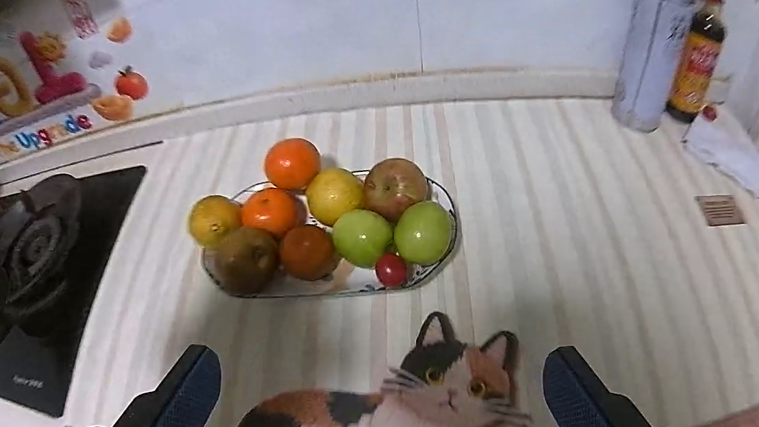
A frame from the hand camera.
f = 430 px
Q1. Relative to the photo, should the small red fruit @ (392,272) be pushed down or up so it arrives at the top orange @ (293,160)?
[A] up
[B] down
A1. A

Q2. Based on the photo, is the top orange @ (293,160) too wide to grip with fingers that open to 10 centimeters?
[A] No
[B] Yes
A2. A

